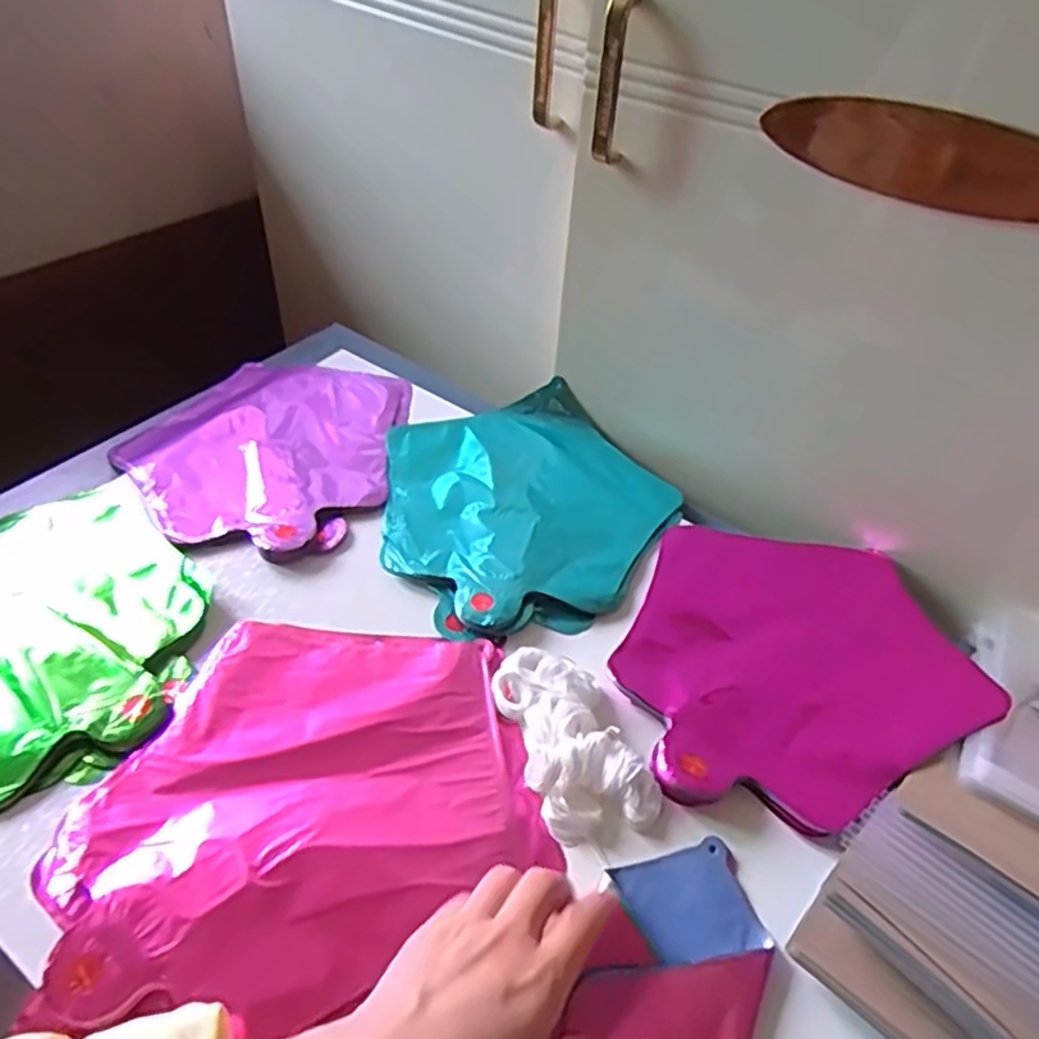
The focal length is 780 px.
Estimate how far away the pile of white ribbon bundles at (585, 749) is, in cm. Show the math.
Edges: (545, 651), (636, 830)
Physical span ~ 11.7 cm
Span in the image = sqrt((636 - 545)**2 + (830 - 651)**2) = 201 px
Depth = focal length * physical span / span in the image = 780 * 11.7 / 201 = 45.4 cm
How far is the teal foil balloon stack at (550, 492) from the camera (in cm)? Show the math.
Edges: (384, 507), (681, 507)
Physical span ~ 23.1 cm
Span in the image = 681 - 384 = 297 px
Depth = focal length * physical span / span in the image = 780 * 23.1 / 297 = 60.7 cm
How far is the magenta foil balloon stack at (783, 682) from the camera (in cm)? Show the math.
Edges: (620, 687), (1002, 687)
Physical span ~ 25.0 cm
Span in the image = 1002 - 620 = 382 px
Depth = focal length * physical span / span in the image = 780 * 25.0 / 382 = 51.0 cm
